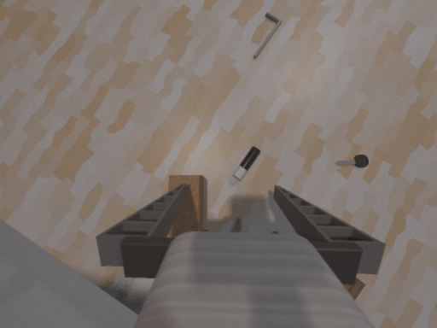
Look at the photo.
<question>Does the battery at 247,163 appear deeper in the image than the box at 189,206? Answer yes or no.</question>
<answer>Yes</answer>
<question>Does the hex key at 271,33 appear deeper in the image than point 62,292? Answer yes or no.</question>
<answer>No</answer>
<question>Does point 25,308 appear deeper in the image than point 30,193? Answer yes or no.</question>
<answer>Yes</answer>
<question>Estimate the camera's range to point 274,166. Answer in centimeters. Leave out the unit.</question>
<answer>23.4</answer>
<question>What's the straight distance from the battery at 247,163 over to the hex key at 271,33? Answer in centimeters. Leave out the unit.</question>
<answer>20.6</answer>
<question>How far is point 34,197 from where the picture was taken? Answer in centimeters. Leave out the unit.</question>
<answer>23.7</answer>
<question>Camera distance of point 5,164? Answer in centimeters. Leave out the unit.</question>
<answer>24.3</answer>
